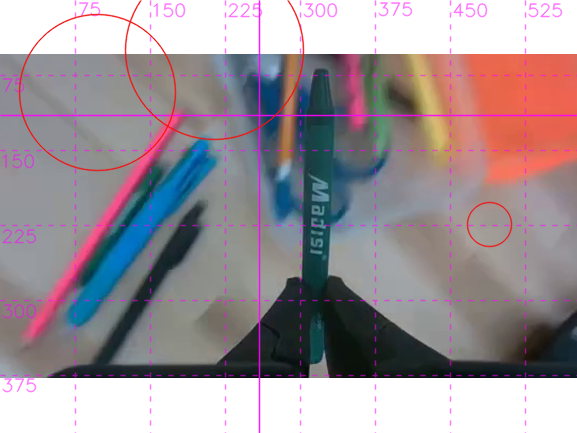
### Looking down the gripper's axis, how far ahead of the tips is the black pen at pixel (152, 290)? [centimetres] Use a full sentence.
Counting only the direction the gripper points, the black pen at pixel (152, 290) is ahead of the jaw tips by 9.1 centimetres.

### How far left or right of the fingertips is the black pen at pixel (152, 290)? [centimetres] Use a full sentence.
The sideways correction needed to align the end effector with the black pen at pixel (152, 290) is 8.7 centimetres left.

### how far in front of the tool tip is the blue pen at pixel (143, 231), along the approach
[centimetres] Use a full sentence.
The forward offset of the blue pen at pixel (143, 231) from the gripper's fingertips along the gripper's axis is 9.5 centimetres.

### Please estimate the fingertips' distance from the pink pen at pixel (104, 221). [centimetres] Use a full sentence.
The pink pen at pixel (104, 221) is located 15.0 centimetres from the end effector's fingertips.

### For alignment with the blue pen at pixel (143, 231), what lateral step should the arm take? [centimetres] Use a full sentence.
Centering the tool tip on the blue pen at pixel (143, 231) calls for a sideways translation of 8.9 centimetres left.

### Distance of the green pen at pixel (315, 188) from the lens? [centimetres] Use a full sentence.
The green pen at pixel (315, 188) is at a depth of 9.2 centimetres.

